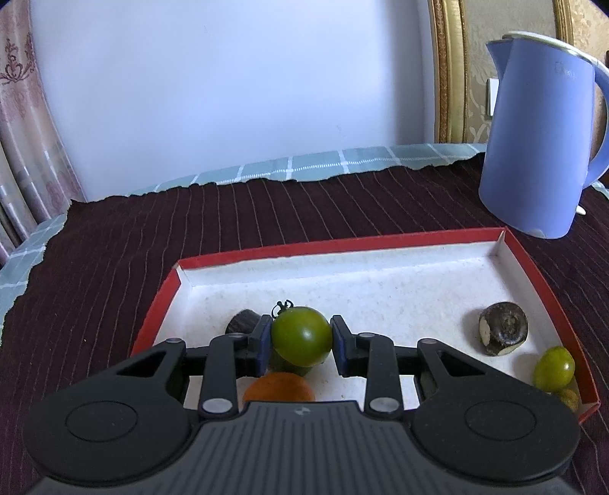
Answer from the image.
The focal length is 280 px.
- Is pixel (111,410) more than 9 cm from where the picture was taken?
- Nope
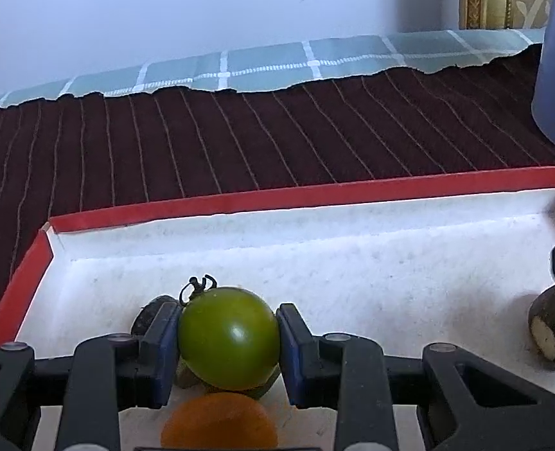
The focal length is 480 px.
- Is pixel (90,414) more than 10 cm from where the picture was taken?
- Nope
